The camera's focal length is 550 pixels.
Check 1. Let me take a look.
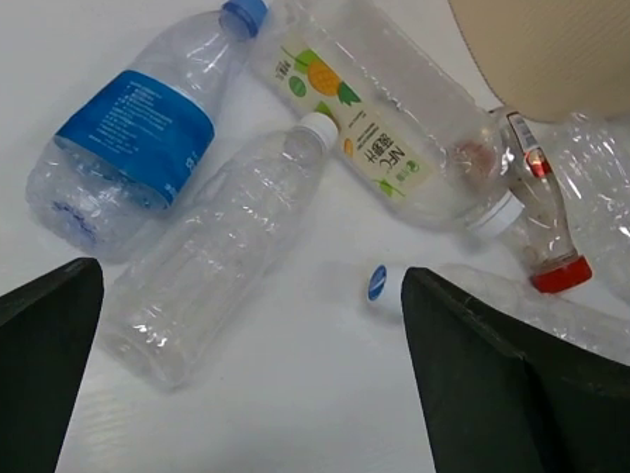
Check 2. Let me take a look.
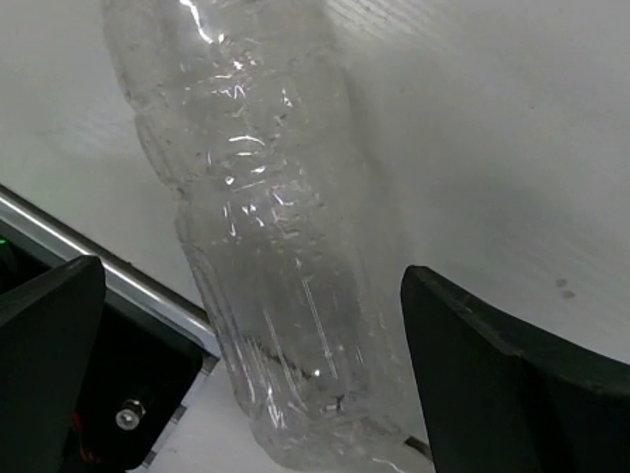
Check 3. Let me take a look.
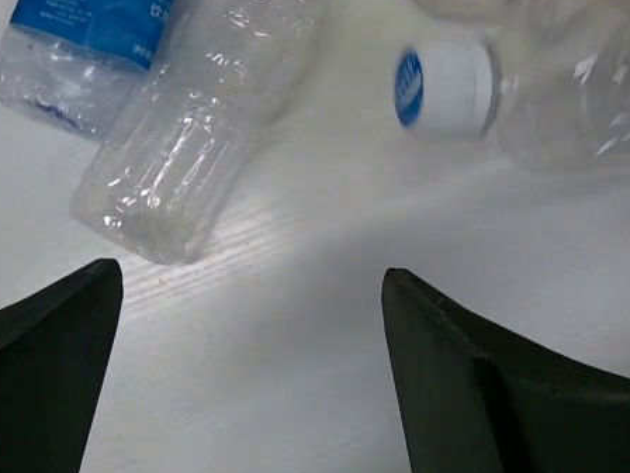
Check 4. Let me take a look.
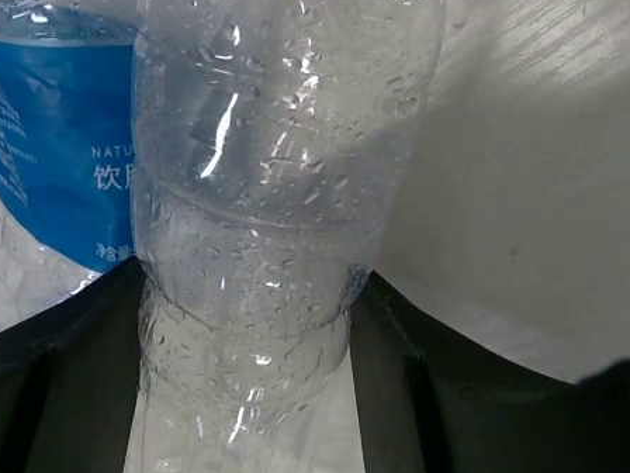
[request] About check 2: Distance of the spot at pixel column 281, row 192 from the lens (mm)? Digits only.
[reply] 204
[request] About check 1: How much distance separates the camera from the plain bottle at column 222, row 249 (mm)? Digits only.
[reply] 366
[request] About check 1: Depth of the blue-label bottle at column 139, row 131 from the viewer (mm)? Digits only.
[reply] 326
